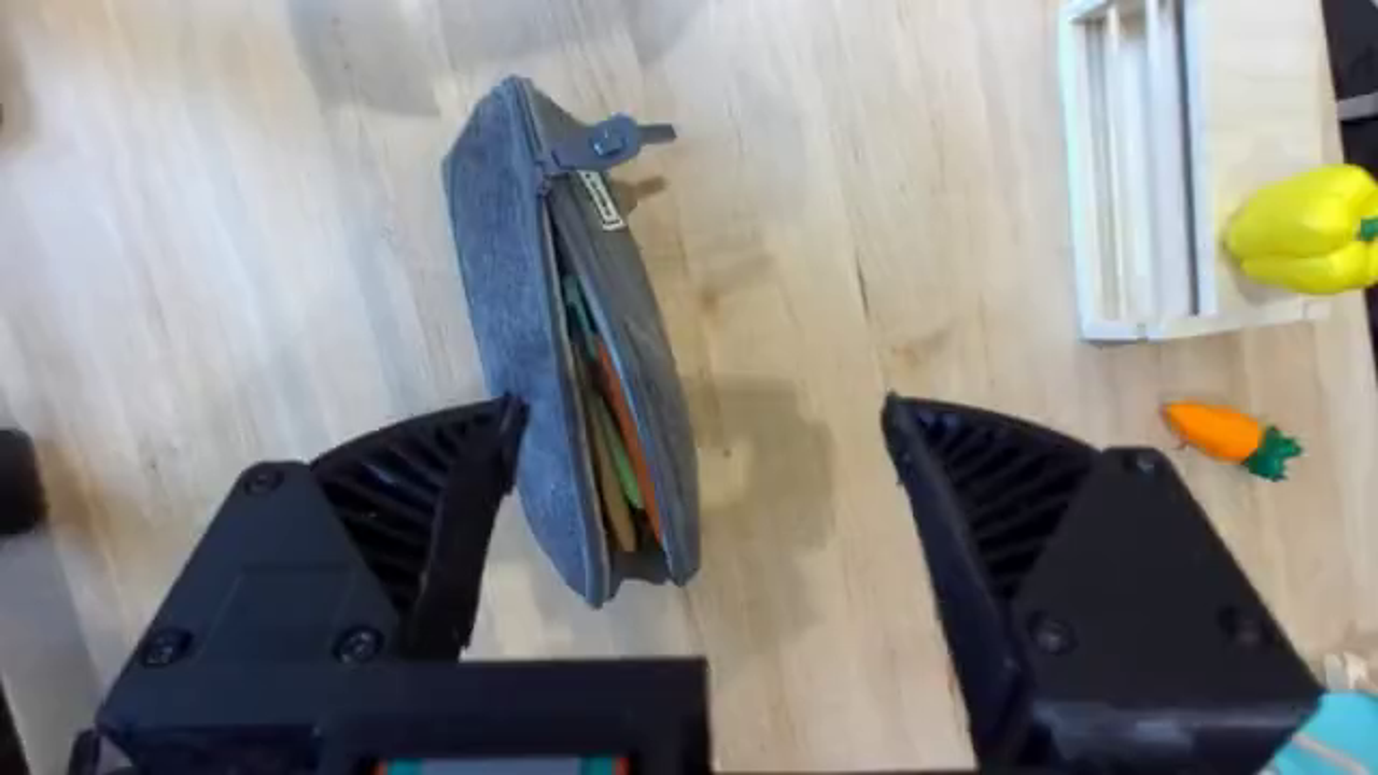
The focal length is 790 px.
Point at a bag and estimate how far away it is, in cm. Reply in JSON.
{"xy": [575, 356], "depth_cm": 32.0}
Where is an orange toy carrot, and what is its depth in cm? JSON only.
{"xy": [1217, 429], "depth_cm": 45.0}
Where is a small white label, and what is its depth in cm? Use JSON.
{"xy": [599, 194], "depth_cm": 34.1}
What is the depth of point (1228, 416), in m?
0.451
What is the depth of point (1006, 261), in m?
0.444
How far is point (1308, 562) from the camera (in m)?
0.493
